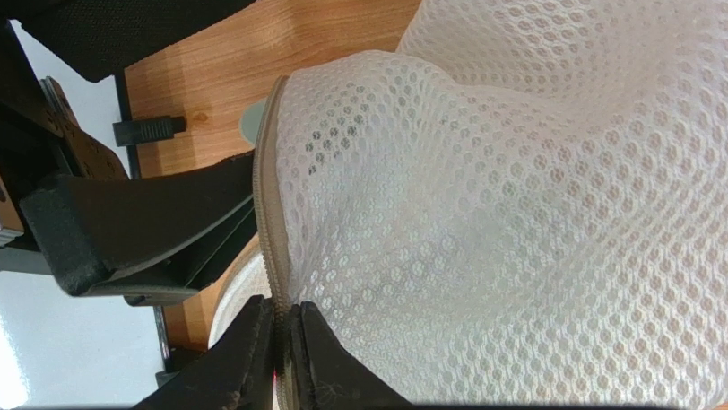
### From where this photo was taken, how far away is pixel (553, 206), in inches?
5.5 in from the camera.

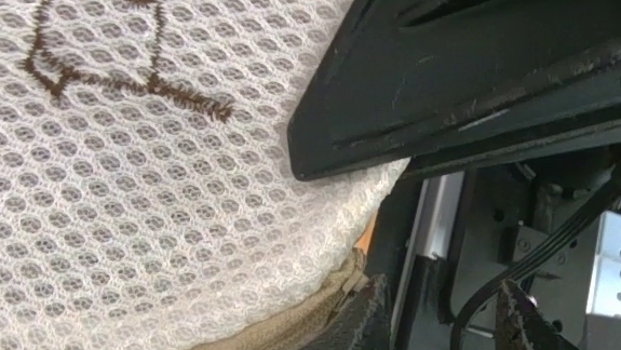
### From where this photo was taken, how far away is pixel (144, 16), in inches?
5.7 in from the camera.

